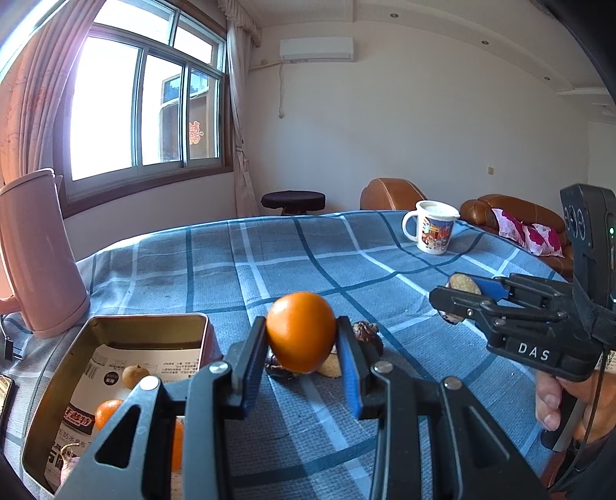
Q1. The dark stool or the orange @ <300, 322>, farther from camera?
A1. the dark stool

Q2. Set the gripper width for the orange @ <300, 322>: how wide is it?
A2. 3.2 cm

